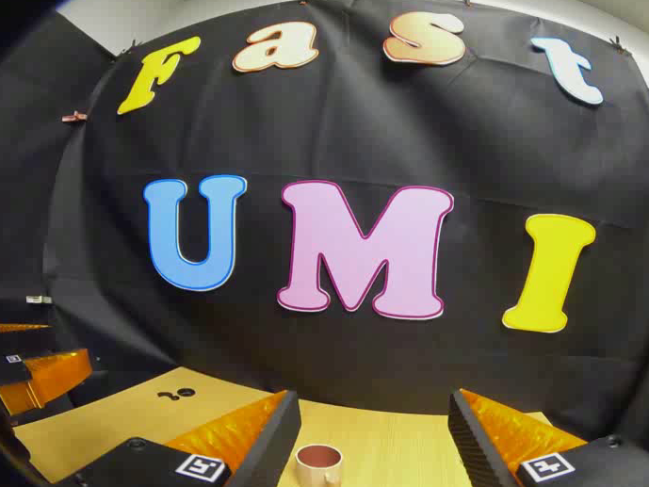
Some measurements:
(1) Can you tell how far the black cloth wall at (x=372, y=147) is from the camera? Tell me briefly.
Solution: In this image, the depth of the black cloth wall at (x=372, y=147) is roughly 58.7 centimetres.
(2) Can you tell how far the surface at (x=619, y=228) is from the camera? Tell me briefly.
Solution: In this image, the depth of the surface at (x=619, y=228) is roughly 43.2 centimetres.
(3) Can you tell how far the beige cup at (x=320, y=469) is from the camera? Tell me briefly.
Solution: In this image, the depth of the beige cup at (x=320, y=469) is roughly 32.3 centimetres.
